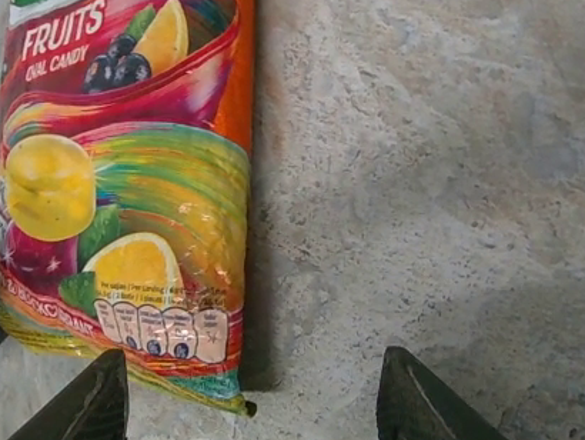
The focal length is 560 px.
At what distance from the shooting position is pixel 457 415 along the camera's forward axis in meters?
0.073

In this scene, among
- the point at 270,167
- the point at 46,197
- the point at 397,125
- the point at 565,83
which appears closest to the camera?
the point at 565,83

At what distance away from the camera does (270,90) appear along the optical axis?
13.2cm

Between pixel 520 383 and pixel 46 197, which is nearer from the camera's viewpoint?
pixel 520 383

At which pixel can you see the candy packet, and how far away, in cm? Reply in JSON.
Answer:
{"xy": [124, 147], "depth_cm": 13.4}

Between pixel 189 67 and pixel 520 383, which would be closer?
pixel 520 383

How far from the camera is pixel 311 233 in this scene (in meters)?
0.122

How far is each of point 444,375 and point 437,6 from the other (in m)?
0.065

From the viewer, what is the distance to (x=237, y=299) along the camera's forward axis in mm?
124

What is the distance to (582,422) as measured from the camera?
0.085 m

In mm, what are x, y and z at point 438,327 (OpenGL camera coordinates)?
(25, -19, -101)

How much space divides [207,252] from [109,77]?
0.175ft

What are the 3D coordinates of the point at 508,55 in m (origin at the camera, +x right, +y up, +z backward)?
(0.035, 0.027, -0.092)

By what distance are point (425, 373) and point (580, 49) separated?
0.053 m

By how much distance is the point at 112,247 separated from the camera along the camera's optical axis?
13.6 cm

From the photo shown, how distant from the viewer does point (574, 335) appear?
86 mm

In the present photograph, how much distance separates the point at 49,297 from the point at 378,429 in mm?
102

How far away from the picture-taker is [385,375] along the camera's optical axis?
9.5 cm
